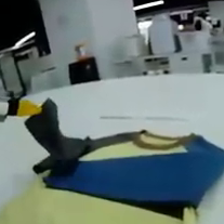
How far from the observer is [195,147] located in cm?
38.0

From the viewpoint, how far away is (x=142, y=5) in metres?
5.382

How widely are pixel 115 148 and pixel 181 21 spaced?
218.93 inches

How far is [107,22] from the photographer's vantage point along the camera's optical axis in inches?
135.09

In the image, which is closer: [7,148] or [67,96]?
[7,148]

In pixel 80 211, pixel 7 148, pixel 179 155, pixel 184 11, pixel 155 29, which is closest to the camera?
pixel 80 211

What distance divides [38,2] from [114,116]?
13.470 ft

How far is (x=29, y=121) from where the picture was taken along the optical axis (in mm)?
399

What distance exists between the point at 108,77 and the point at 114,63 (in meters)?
0.240

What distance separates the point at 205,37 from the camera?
2.237 meters

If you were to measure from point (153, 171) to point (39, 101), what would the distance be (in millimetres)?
1279

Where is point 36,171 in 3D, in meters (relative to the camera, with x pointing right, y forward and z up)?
(-0.162, 0.456, -0.117)

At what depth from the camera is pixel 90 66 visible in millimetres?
3088

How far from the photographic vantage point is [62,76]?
3.174 m

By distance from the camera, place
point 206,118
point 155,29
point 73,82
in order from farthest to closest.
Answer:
point 73,82
point 155,29
point 206,118

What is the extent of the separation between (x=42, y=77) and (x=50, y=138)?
2.149 meters

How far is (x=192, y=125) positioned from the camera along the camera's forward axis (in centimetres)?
48.9

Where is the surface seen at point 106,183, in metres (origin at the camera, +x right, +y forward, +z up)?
(-0.009, 0.339, -0.108)

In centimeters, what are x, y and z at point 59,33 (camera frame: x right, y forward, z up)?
(-90.2, 367.3, 136.9)

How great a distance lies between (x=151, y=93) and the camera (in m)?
0.833

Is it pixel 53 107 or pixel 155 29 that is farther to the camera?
pixel 155 29

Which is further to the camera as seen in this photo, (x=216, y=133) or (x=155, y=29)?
(x=155, y=29)

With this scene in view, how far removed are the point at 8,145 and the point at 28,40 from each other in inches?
204.53
